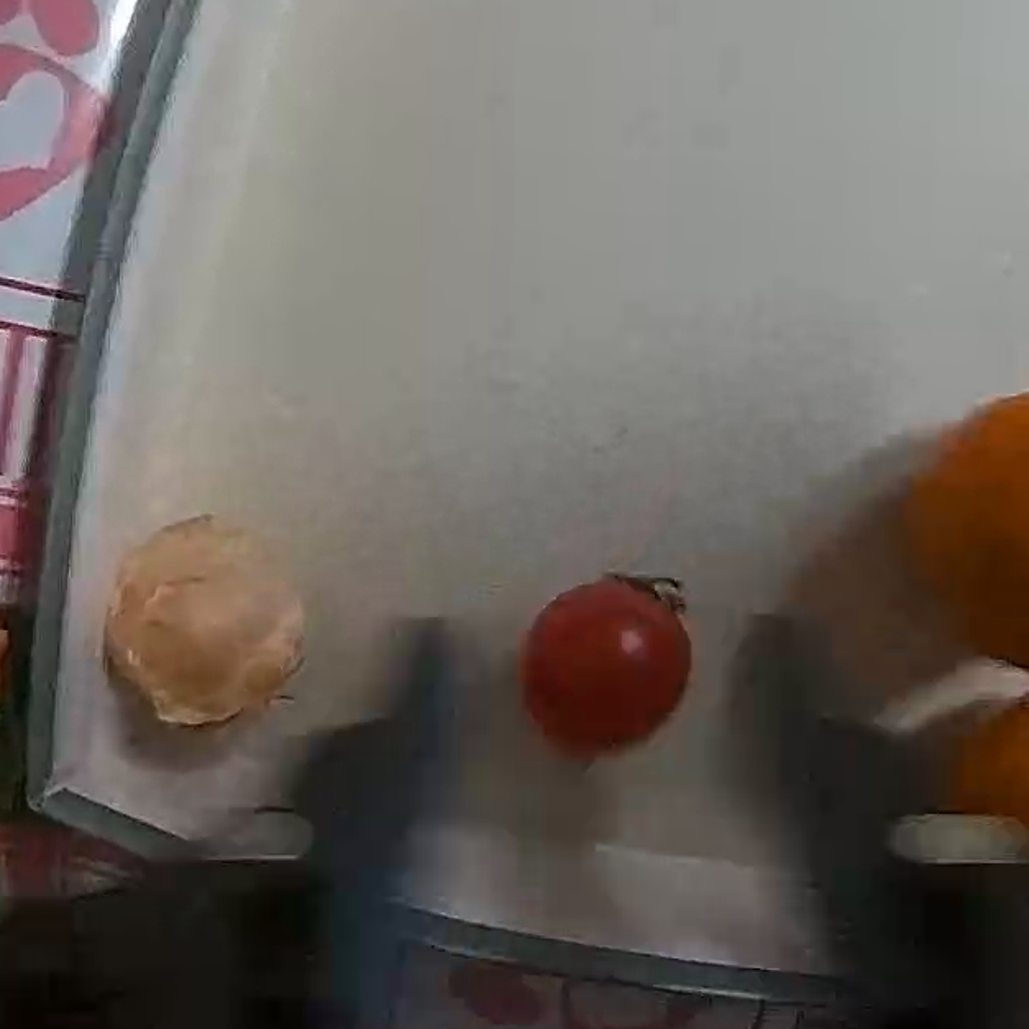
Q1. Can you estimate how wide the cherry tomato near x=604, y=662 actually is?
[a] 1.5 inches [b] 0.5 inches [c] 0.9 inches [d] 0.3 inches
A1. c

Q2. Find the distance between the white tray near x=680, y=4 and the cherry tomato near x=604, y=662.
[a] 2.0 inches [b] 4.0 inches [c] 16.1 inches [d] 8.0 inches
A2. b

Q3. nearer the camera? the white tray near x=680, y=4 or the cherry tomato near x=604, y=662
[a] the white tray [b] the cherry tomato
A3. b

